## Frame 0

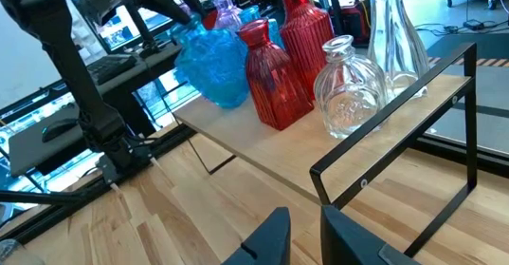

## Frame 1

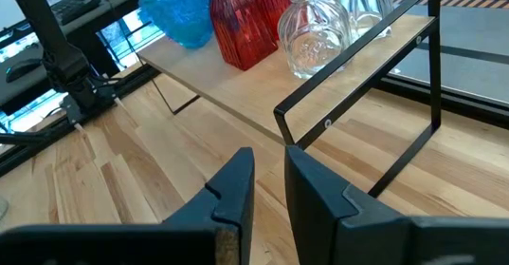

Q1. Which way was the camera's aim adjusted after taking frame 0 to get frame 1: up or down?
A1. Down.

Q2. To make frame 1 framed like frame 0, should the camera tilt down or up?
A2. Up.

